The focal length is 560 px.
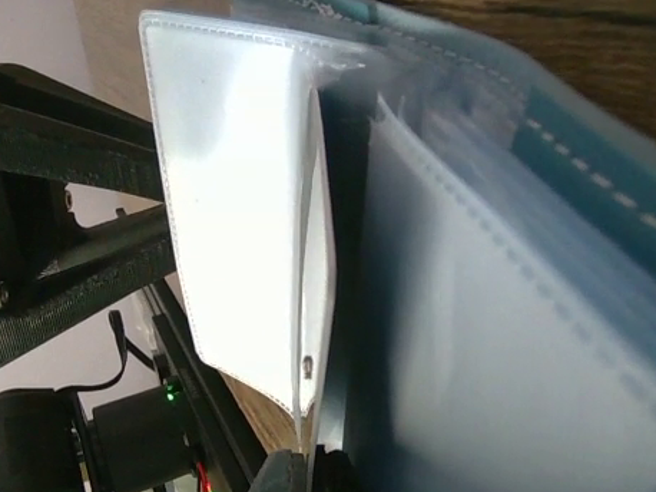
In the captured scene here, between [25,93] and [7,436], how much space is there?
236mm

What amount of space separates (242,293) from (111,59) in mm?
294

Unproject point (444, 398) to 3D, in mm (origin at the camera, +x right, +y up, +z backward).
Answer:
(16, -21, -76)

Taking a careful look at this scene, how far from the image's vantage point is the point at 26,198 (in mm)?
146

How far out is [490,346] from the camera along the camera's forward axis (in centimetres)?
6.8

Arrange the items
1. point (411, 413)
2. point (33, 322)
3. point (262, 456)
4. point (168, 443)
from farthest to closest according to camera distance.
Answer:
point (168, 443) → point (262, 456) → point (33, 322) → point (411, 413)

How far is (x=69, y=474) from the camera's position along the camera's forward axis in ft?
0.997

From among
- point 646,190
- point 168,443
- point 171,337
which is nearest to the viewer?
point 646,190

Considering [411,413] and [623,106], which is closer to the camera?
[623,106]

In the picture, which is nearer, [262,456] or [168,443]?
[262,456]

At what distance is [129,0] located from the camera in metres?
0.261

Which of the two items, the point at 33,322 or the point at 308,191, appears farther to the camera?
the point at 33,322

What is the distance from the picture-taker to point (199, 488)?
350mm

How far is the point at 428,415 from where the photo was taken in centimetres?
7.9

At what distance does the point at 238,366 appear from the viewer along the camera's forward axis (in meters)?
0.132

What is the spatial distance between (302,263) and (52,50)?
1.708 feet

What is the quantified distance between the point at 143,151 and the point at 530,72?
0.094m

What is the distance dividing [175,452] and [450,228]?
318 millimetres

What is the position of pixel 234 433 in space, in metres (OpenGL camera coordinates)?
(-0.052, -0.103, -0.299)

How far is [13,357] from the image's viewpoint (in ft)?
0.434

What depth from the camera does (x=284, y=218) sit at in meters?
0.099

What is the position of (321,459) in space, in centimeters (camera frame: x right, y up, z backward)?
(-0.1, -3.3, -8.5)

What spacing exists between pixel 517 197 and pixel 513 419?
0.085ft
